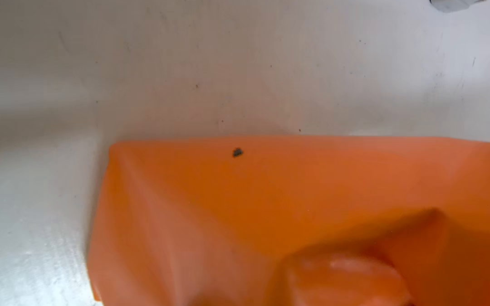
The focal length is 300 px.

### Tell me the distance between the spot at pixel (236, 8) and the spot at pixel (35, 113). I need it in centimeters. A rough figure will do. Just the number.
11

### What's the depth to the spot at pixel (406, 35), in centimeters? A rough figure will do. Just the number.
28

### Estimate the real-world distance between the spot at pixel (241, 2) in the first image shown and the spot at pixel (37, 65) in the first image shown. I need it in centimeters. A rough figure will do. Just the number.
10

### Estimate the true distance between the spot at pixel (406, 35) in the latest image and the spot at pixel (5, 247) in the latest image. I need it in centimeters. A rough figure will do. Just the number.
32

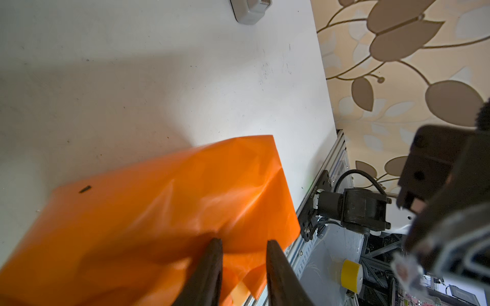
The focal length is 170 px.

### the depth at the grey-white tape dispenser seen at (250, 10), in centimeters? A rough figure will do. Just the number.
26

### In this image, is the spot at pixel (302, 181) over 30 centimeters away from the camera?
Yes

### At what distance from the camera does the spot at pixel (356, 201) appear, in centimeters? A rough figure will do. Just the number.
38

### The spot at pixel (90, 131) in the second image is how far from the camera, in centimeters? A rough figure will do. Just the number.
15

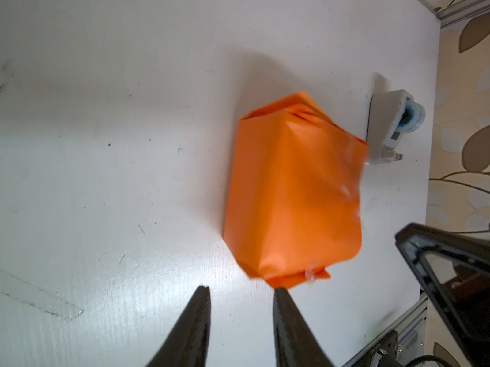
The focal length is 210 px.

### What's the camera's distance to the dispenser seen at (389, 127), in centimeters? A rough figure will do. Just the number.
35

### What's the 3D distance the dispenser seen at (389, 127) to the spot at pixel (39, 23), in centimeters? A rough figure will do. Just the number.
45

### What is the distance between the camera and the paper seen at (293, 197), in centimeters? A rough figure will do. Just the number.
20

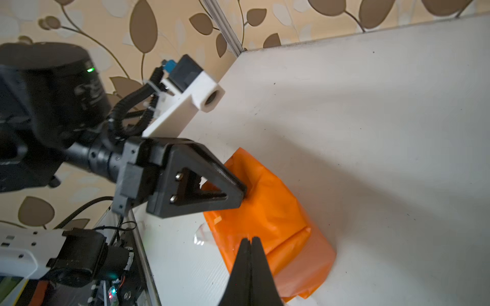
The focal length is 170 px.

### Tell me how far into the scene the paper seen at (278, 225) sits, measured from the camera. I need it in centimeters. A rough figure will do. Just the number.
15

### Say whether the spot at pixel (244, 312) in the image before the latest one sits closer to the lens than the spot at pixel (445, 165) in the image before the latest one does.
Yes

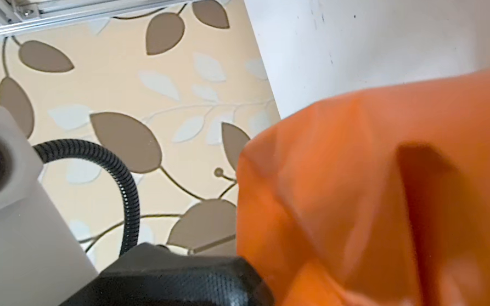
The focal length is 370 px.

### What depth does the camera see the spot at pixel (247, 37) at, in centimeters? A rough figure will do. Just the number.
77

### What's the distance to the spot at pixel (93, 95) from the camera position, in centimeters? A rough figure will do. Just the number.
73

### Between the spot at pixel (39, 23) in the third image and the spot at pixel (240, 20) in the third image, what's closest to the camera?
spot at pixel (39, 23) in the third image

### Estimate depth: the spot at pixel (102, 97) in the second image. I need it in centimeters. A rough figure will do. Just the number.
16

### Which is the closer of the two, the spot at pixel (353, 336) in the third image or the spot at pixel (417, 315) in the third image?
spot at pixel (353, 336) in the third image

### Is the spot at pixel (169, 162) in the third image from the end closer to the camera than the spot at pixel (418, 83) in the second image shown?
Yes

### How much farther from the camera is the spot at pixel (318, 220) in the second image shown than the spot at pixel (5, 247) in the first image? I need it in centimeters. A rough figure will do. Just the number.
30

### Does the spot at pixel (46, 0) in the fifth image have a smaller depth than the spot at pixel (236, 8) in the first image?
No

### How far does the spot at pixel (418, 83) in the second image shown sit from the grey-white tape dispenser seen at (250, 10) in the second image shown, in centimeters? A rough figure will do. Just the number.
51

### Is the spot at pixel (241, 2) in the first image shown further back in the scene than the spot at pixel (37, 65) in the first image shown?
Yes

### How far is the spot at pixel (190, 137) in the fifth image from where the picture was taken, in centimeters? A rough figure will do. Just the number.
73

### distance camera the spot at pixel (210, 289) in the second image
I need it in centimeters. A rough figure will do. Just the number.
7

